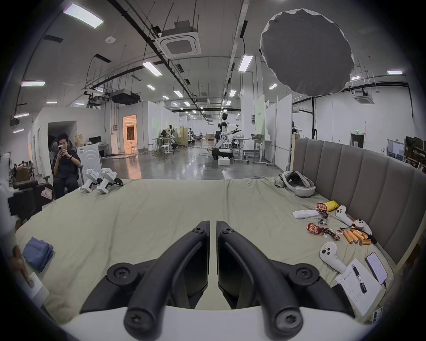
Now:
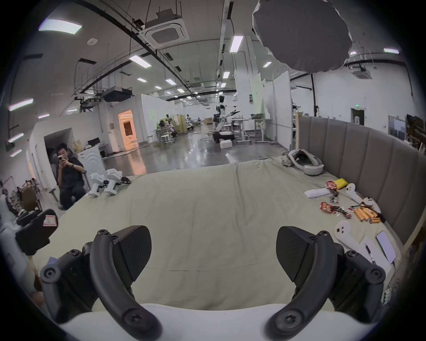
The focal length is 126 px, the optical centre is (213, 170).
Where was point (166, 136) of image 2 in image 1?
[167, 146]
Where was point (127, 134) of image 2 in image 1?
[129, 138]
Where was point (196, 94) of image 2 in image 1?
[201, 109]
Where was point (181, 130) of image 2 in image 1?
[182, 143]
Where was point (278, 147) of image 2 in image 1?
[274, 169]
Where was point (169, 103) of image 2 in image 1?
[174, 114]
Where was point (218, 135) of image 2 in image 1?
[217, 152]
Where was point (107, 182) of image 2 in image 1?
[101, 180]
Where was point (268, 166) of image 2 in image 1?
[260, 185]
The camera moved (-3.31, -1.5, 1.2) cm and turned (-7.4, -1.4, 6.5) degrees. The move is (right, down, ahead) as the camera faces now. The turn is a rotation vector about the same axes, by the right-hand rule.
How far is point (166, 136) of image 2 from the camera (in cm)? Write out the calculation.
Same point in image 1: (167, 146)
Lens distortion: small
With the camera's turn undone = (167, 146) rotated by (7.4, 1.4, -6.5) degrees = (166, 134)
Shift in y = 134 - 136 = -2 px, too small to triangulate
Estimated depth ≈ 527.5 cm
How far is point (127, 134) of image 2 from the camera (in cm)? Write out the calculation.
Same point in image 1: (129, 138)
Lens distortion: too large to triangulate
Estimated depth ≈ 614.6 cm
